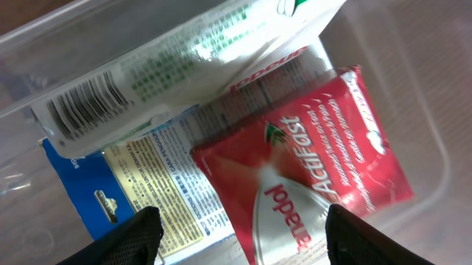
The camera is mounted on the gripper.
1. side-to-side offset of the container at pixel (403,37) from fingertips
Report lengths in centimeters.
Roughly 12.3 cm right for the container at pixel (403,37).
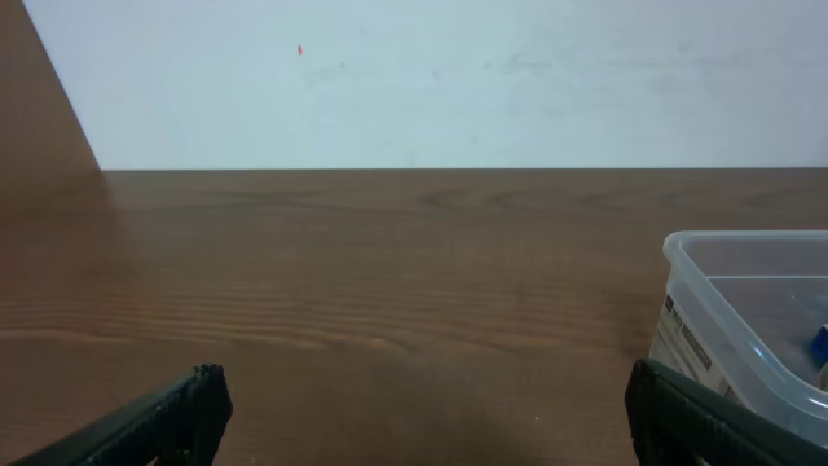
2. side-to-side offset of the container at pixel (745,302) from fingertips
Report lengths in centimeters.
Roughly 23.0 cm right for the container at pixel (745,302).
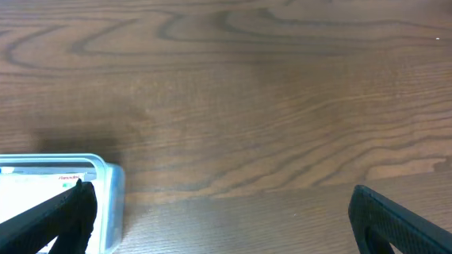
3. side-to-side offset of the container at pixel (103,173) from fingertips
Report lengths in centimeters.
Roughly 14.6 cm left for the container at pixel (103,173).
